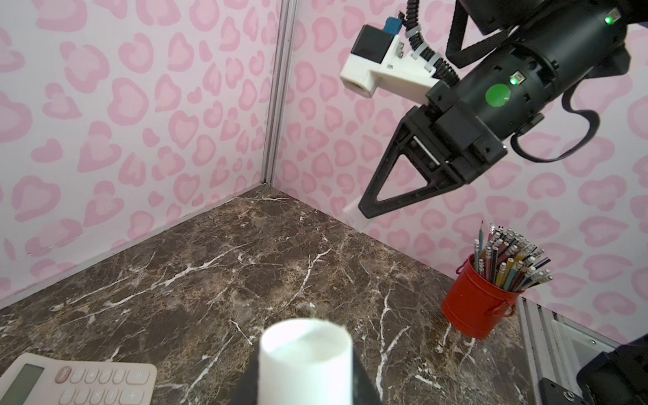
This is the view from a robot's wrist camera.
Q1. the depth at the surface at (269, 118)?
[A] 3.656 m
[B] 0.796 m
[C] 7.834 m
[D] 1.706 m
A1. [B] 0.796 m

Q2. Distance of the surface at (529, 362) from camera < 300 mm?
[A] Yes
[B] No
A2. [B] No

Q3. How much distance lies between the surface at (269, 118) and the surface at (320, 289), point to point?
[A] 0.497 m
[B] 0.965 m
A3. [A] 0.497 m

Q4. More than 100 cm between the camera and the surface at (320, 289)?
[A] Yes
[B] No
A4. [B] No

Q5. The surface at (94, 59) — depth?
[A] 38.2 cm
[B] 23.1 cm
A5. [A] 38.2 cm

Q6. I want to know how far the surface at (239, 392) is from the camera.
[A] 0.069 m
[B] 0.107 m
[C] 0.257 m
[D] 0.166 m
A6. [A] 0.069 m

